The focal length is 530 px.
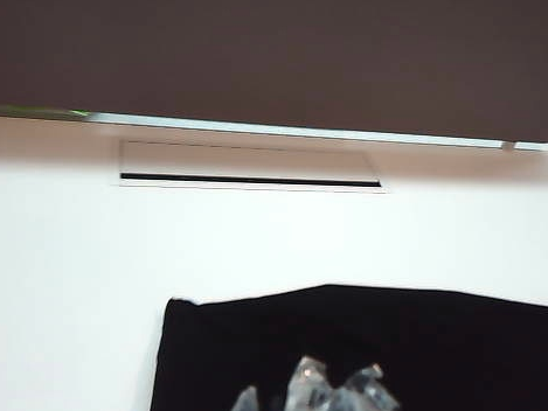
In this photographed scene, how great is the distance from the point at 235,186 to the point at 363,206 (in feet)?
0.60

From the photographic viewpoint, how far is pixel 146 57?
721mm

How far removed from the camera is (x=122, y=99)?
75.9 centimetres

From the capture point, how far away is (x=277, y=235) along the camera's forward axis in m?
0.65

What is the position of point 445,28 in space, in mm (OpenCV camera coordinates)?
(257, -265, 779)

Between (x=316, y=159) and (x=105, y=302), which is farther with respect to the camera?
(x=316, y=159)

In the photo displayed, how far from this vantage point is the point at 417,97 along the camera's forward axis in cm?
85.2

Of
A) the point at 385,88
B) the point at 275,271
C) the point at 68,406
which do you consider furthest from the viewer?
the point at 385,88

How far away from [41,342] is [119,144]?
336 mm

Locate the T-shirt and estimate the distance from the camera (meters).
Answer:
[458,391], 0.496 meters

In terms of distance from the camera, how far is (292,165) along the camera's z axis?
78.8cm

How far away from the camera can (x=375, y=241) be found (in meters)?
0.68

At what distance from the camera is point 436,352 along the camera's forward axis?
52.7 centimetres

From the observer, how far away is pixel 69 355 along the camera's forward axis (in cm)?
47.3

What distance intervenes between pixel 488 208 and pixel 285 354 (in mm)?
462

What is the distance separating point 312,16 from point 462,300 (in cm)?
42.2

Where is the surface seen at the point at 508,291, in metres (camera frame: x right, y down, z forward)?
(0.296, 0.108, 0.650)

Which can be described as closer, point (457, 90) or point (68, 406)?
point (68, 406)
